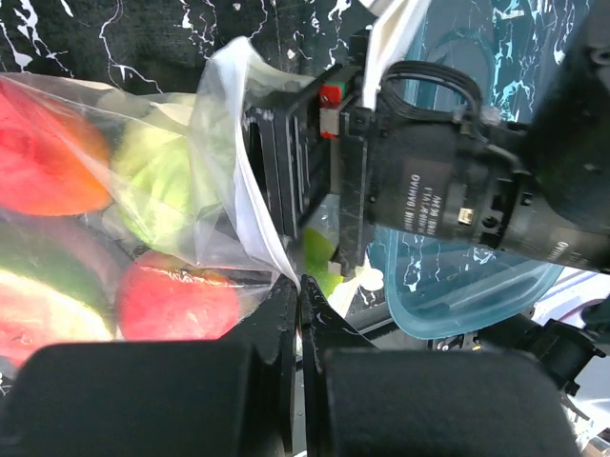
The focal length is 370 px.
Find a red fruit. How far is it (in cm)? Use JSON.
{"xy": [48, 140], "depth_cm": 20.6}
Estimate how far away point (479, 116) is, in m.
0.154
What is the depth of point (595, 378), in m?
0.362
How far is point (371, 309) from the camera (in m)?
0.411
